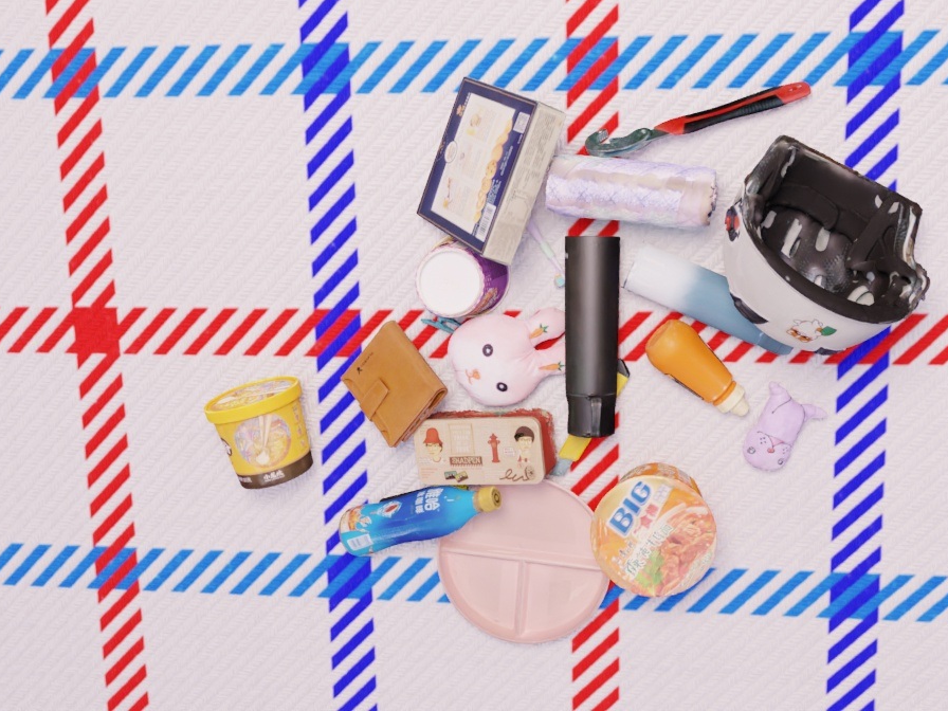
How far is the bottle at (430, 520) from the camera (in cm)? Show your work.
Opposite edges: (339, 535), (501, 496)
Physical size parallel to the image plane ≈ 21.1 cm
Apparent size = √((501 − 339)² + (535 − 496)²) = 167 px
Focal length ≈ 970 px
Distance = focal length × physical size ÷ apparent size = 970 × 21.1 ÷ 167 = 122.6 cm
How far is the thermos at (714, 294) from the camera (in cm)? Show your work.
Opposite edges: (625, 278), (792, 349)
Physical size parallel to the image plane ≈ 21.9 cm
Apparent size = √((792 − 625)² + (349 − 278)²) = 181 px
Distance = focal length × physical size ÷ apparent size = 970 × 21.9 ÷ 181 = 117.4 cm
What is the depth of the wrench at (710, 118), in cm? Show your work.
Opposite edges: (585, 150), (810, 93)
Physical size parallel to the image plane ≈ 27.5 cm
Apparent size = √((810 − 585)² + (150 − 93)²) = 232 px
Distance = focal length × physical size ÷ apparent size = 970 × 27.5 ÷ 232 = 115.0 cm
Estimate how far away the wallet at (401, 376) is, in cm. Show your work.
Opposite edges: (364, 348), (421, 422)
Physical size parallel to the image plane ≈ 11.8 cm
Apparent size = √((421 − 364)² + (422 − 348)²) = 93 px
Distance = focal length × physical size ÷ apparent size = 970 × 11.8 ÷ 93 = 123.1 cm
